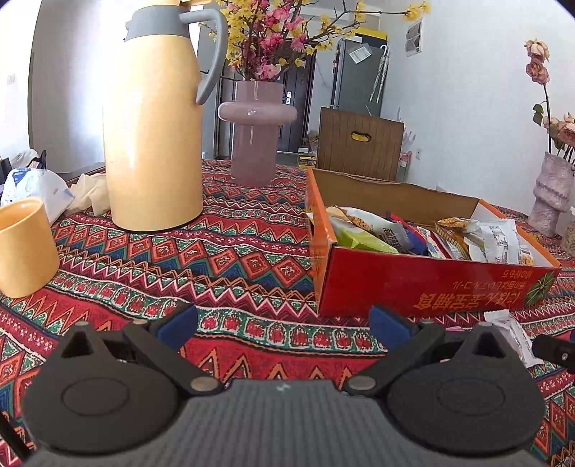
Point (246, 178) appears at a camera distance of 49.8 centimeters.
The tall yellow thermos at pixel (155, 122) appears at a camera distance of 25.7 centimeters.
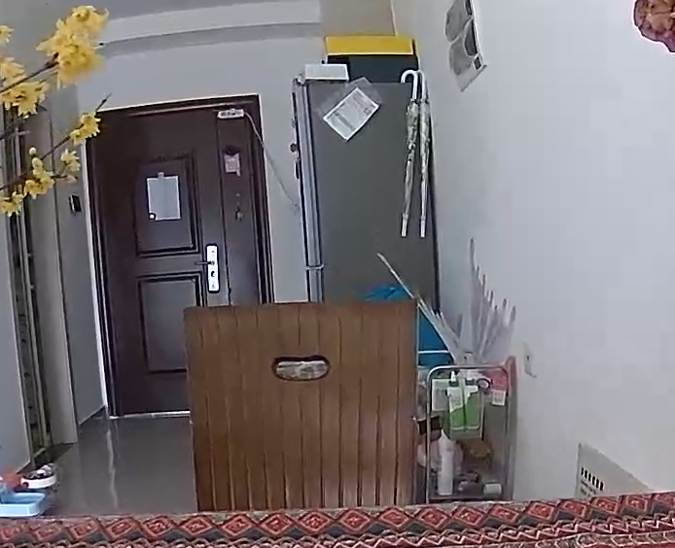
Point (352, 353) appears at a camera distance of 120.7 centimeters.
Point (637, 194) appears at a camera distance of 128.3 centimeters.
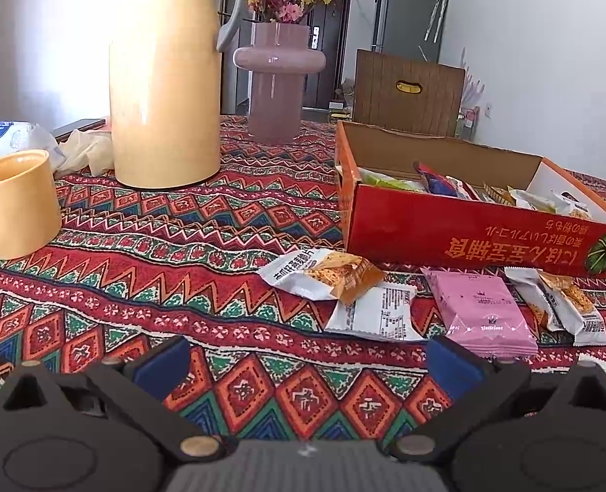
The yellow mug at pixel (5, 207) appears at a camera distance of 24.1 centimeters.
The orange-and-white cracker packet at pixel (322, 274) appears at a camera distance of 24.6 centimeters.
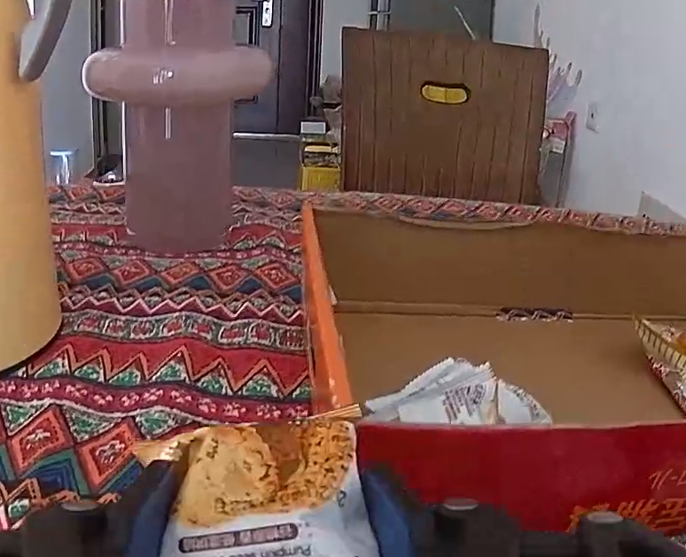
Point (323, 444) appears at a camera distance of 13.6 centimeters.
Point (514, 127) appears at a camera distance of 121.9 centimeters.
